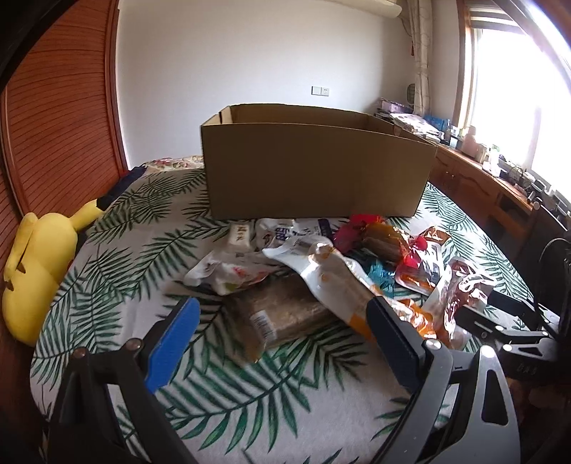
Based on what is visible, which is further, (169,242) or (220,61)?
(220,61)

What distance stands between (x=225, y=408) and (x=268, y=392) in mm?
31

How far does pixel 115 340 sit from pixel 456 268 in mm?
369

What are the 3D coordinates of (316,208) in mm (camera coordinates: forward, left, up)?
(274, -42, 36)

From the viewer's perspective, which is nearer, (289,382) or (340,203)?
(289,382)

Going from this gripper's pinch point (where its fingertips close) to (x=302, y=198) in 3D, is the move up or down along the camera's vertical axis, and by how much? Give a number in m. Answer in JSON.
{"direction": "up", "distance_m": 0.081}

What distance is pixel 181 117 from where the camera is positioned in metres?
1.606

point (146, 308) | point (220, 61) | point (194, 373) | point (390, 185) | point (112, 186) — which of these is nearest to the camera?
point (194, 373)

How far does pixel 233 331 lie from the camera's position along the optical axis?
157 mm

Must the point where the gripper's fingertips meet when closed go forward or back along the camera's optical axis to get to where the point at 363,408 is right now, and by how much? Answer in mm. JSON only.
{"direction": "back", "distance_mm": 22}

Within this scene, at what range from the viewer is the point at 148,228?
25.1 cm

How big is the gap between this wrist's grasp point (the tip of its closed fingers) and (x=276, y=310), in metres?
0.029

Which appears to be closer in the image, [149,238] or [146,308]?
[146,308]

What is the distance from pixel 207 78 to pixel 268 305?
2.010m

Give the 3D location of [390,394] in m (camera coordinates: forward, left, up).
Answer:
(0.115, -0.078, -0.115)

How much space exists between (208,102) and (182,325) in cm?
202.4

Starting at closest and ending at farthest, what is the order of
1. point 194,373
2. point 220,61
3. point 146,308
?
point 194,373, point 146,308, point 220,61

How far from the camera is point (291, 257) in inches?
6.56

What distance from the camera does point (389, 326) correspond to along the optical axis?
8.1 centimetres

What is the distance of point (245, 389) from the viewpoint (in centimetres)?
12.1

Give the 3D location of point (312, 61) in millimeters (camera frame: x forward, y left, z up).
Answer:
(1476, -255, 1555)

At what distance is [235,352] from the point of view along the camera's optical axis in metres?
0.143

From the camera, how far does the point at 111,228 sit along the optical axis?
246mm

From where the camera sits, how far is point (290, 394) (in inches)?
4.75

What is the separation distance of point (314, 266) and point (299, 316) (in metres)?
0.040

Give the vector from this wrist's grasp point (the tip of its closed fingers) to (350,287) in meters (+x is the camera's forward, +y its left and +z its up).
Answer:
(0.028, -0.051, -0.004)

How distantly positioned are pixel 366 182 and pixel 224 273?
0.197 meters
